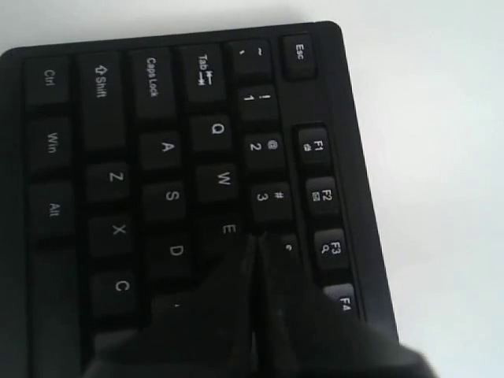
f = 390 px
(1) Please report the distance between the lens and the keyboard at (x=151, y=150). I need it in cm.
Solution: The camera is 14.2 centimetres from the keyboard.
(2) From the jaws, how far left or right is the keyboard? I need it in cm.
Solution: Best guess: 3.8 centimetres left.
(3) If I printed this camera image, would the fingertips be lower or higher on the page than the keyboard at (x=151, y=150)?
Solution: In the camera image, the fingertips appear lower than the keyboard at (x=151, y=150).
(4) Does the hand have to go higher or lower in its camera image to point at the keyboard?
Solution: Go up to aim at the keyboard.
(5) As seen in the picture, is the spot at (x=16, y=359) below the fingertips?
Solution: Yes.
